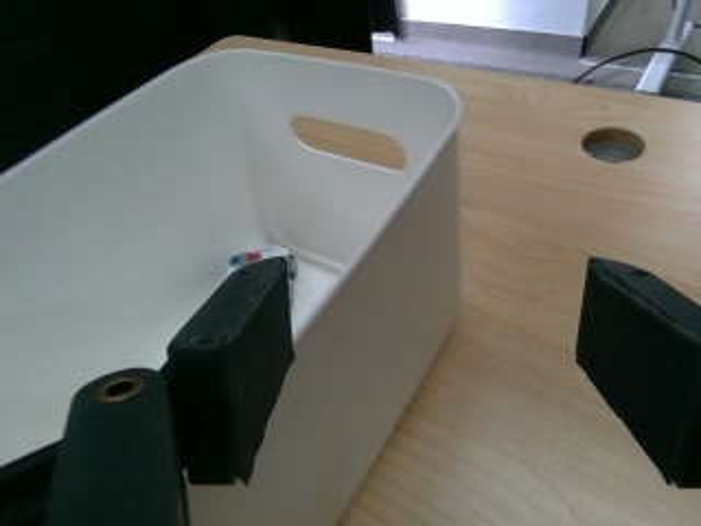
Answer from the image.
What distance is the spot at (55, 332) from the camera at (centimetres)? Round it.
27
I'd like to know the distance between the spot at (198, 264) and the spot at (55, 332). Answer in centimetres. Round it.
9
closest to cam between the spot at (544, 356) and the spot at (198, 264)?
spot at (544, 356)
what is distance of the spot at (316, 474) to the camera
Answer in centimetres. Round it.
19
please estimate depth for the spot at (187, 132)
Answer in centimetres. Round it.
29
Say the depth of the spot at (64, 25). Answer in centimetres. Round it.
116
